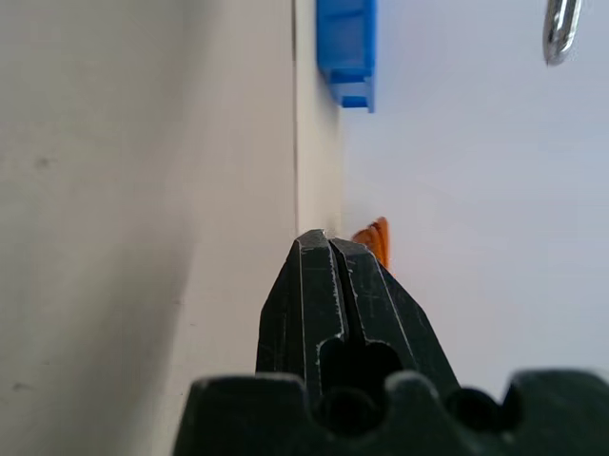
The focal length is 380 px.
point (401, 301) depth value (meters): 0.067
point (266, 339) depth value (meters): 0.063
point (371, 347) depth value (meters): 0.058
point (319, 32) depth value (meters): 0.403
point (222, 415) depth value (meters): 0.047
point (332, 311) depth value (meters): 0.062
